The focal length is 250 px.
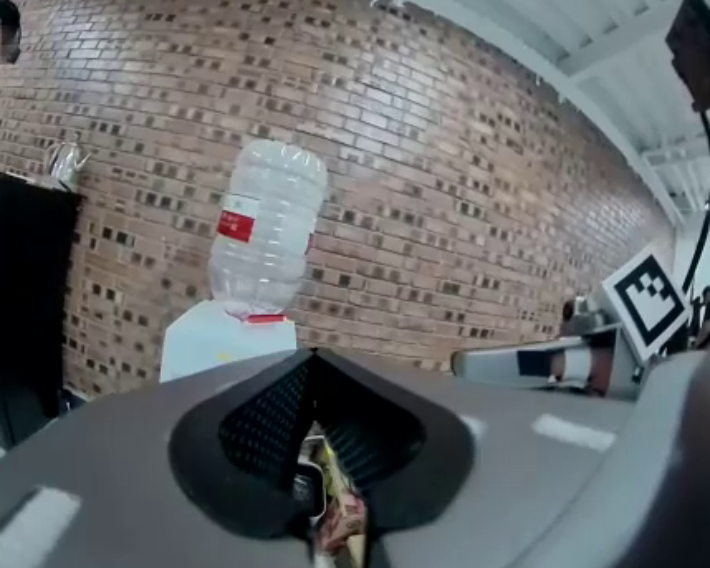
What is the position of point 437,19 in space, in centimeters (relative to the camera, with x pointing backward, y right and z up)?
(-85.9, 50.2, 135.9)

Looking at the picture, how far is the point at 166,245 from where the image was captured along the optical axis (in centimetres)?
76.4

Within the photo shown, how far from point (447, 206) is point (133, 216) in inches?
50.70

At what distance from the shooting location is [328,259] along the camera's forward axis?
3.062 feet

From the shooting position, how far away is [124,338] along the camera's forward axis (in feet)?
2.57

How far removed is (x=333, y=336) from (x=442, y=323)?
493 mm

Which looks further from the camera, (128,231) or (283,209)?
(128,231)

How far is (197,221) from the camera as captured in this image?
77.9 cm

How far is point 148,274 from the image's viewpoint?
764mm

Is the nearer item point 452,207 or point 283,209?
point 283,209

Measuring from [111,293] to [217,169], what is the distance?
66.6 cm

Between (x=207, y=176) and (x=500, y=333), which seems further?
(x=500, y=333)

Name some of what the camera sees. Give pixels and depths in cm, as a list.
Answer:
- dispenser (230, 338): 51.4 cm

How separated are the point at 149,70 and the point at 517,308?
6.826 feet

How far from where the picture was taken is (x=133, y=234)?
718 millimetres

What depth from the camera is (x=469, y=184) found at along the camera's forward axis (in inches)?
41.12

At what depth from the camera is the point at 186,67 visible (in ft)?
2.06

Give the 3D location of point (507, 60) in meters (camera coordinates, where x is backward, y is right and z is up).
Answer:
(-1.010, 0.957, 1.242)
